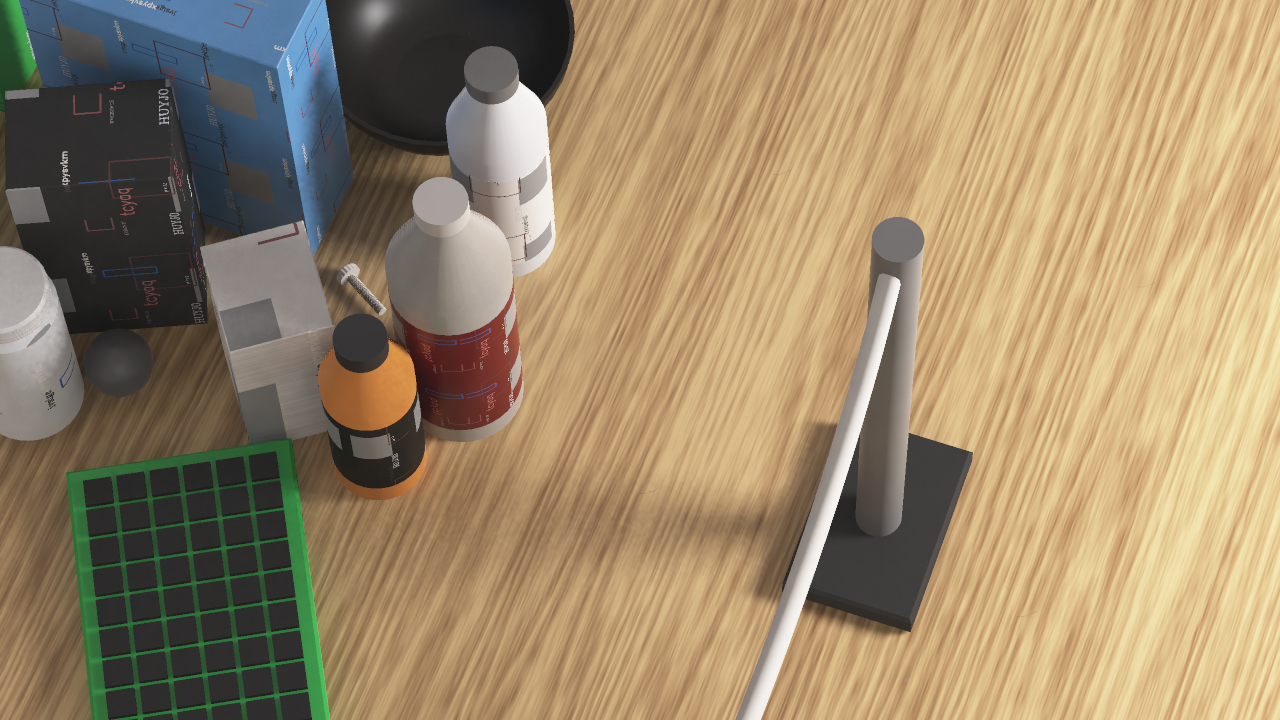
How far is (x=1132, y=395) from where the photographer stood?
233.4 centimetres

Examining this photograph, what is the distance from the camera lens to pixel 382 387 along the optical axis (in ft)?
7.264

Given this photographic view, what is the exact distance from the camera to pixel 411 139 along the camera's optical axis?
93.01 inches

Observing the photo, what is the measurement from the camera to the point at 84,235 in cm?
226.9

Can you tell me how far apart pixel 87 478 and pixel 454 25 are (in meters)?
0.372

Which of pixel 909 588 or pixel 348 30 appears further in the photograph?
pixel 348 30

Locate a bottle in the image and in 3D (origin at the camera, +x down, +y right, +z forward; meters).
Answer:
(504, 155), at (-0.115, -0.076, 2.264)

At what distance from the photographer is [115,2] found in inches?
87.68

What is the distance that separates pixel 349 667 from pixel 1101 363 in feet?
1.543

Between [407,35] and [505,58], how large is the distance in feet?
0.763

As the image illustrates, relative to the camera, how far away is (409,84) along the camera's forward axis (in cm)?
244.1

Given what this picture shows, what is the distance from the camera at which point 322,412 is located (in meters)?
2.311

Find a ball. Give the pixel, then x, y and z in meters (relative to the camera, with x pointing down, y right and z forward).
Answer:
[118,362], at (0.001, -0.299, 2.315)

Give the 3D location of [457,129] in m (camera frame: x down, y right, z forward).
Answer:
(-0.129, -0.102, 2.266)

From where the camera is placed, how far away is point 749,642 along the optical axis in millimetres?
2264

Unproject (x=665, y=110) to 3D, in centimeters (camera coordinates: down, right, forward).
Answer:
(-15.0, 1.5, 243.3)

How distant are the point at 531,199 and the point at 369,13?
0.675 feet

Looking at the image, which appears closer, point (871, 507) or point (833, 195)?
point (871, 507)

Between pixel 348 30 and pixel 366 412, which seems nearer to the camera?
pixel 366 412
